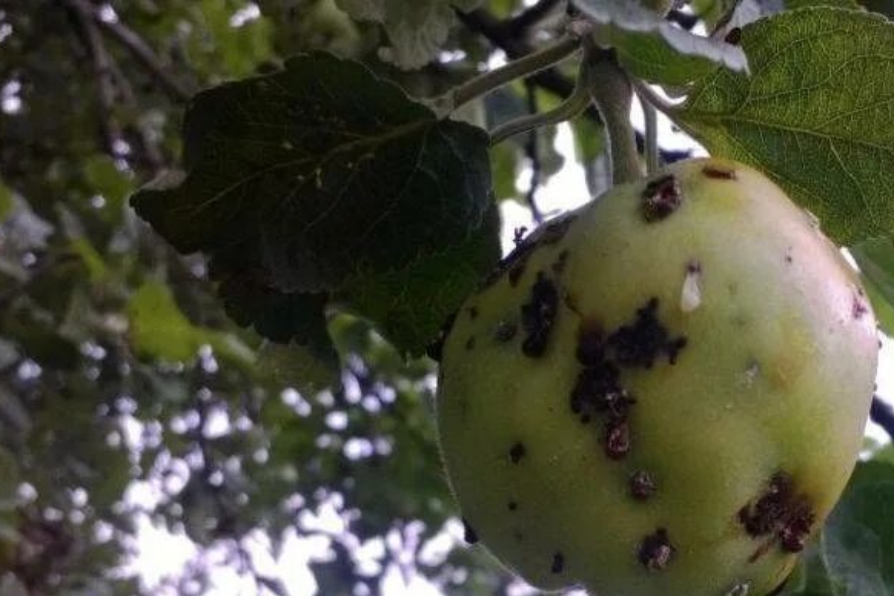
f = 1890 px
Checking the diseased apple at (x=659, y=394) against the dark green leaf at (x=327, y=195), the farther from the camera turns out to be the dark green leaf.
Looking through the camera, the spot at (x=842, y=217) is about 30 cm away.
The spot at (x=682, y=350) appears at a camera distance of 26 cm.
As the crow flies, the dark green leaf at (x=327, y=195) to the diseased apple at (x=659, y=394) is 8 cm.
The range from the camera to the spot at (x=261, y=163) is 31 cm.
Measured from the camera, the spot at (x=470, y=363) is 28 cm away.
